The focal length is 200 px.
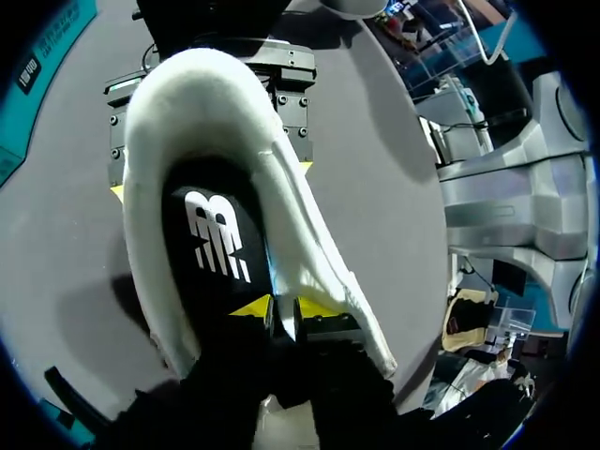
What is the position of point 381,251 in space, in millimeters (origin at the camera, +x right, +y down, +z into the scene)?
(98, 31, 207)

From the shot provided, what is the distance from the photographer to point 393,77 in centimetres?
25.1

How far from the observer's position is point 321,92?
7.43 inches

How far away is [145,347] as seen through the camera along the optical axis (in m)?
0.113

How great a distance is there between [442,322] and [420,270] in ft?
0.562

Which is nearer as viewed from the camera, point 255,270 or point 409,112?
point 255,270

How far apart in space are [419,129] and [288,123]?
0.285 meters

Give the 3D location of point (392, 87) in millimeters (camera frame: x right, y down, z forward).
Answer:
(166, -230, 244)

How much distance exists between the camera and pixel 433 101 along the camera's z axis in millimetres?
698

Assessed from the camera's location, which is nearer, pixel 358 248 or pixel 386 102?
pixel 358 248

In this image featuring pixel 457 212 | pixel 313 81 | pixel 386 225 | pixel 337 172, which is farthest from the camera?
pixel 457 212

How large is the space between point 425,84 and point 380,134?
2.260 meters

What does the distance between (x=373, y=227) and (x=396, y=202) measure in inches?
2.07

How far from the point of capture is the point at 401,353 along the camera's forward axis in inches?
8.85

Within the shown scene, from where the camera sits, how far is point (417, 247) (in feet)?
0.773

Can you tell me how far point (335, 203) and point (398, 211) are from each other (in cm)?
9.8

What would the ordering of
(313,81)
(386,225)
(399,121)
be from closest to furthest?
(313,81)
(386,225)
(399,121)

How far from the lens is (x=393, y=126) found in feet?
0.759

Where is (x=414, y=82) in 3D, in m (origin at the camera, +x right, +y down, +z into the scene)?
(1.388, -1.631, 1.506)

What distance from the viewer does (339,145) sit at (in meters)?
0.193

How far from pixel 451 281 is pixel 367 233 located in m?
0.835

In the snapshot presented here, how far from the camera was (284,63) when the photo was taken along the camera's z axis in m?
0.085

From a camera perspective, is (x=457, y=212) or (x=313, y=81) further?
(x=457, y=212)
